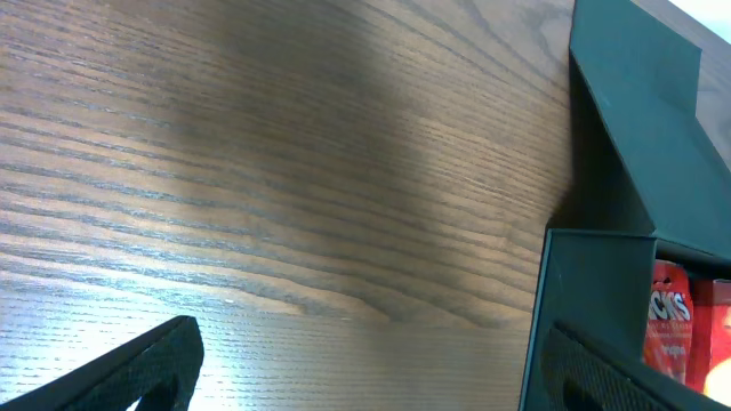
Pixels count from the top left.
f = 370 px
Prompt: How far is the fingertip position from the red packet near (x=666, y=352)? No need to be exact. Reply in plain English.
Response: approx 31 centimeters

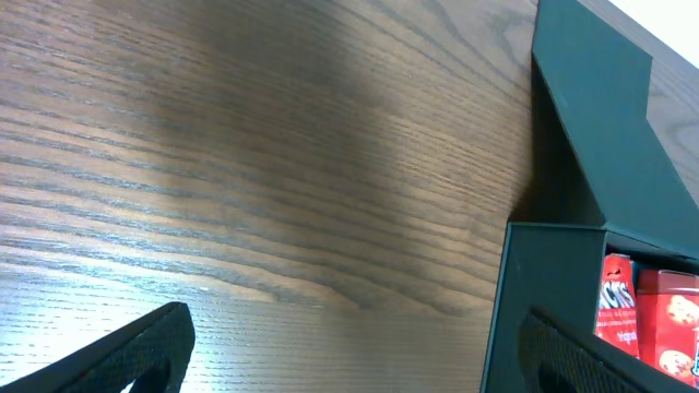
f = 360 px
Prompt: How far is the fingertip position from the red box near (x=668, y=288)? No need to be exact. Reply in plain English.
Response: approx 33 centimeters

